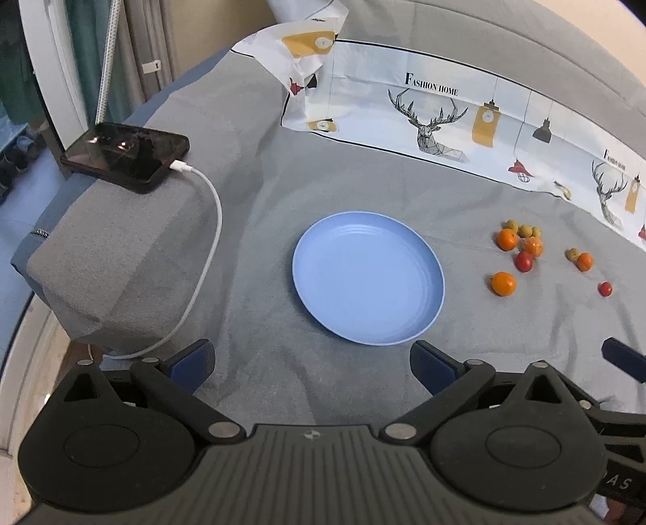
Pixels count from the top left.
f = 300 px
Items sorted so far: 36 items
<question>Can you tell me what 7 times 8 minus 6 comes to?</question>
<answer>It comes to 50.</answer>
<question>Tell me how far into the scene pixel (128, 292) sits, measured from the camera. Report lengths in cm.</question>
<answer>20.1</answer>
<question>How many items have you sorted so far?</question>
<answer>I have sorted 36 items so far.</answer>
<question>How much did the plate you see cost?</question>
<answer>I can't tell the plate's price from a photo.</answer>
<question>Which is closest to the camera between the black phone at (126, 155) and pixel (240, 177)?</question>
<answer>black phone at (126, 155)</answer>
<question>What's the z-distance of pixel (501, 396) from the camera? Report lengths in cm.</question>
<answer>7.9</answer>
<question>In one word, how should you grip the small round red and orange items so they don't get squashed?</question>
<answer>Gently</answer>
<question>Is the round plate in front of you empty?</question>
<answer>Yes, it's empty.</answer>
